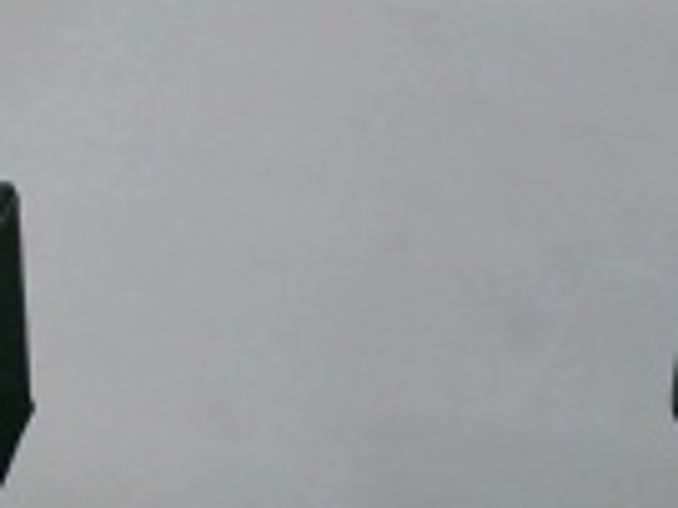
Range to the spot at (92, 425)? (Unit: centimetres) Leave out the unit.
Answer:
19
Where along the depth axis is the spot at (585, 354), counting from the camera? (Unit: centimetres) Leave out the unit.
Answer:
20
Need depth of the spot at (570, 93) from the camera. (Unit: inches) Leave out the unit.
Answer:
10
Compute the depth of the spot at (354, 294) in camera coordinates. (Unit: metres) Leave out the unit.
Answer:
0.21
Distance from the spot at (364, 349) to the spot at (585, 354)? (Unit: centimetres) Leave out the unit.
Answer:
4
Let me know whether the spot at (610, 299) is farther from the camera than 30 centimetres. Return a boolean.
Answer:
False
